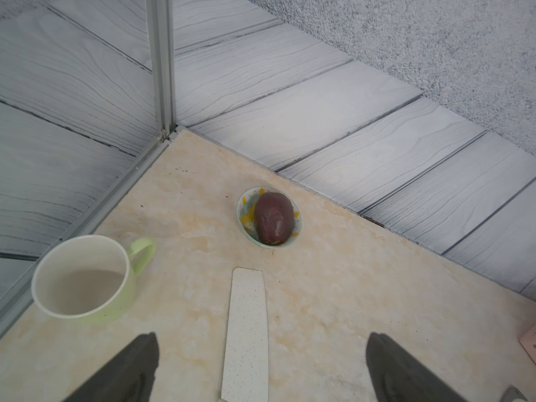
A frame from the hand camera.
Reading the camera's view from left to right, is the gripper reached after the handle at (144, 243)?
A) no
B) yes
B) yes
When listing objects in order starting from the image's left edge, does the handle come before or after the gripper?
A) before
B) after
A) before
